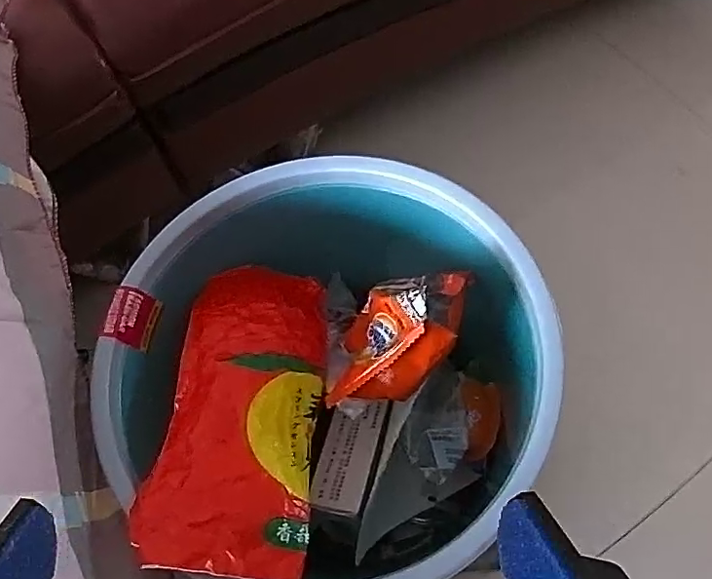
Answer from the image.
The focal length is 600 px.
(1) Pixel <494, 409> — depth?
[A] 598 mm [B] 221 mm [C] 364 mm [D] 135 mm
Solution: [C]
(2) i need the depth for pixel <318, 92>
[A] 412 mm [B] 738 mm
Solution: [B]
(3) Say the depth of pixel <390, 14>.
[A] 683 mm [B] 1013 mm
Solution: [A]
(4) From this vantage point, how far off is pixel <162, 172>?
[A] 447 mm [B] 1104 mm [C] 702 mm [D] 284 mm
Solution: [C]
(5) How far does the camera sit from pixel <207, 14>?
[A] 549 mm [B] 304 mm
Solution: [A]
(6) quick q: pixel <690, 185> under 1000 mm from the cam?
[A] No [B] Yes
Solution: [B]
(7) I need to know: is pixel <573, 306> over 1000 mm from the camera?
[A] No [B] Yes
Solution: [A]
(8) So how far is pixel <494, 409> from pixel <690, 185>?
[A] 669 mm [B] 1004 mm
Solution: [A]
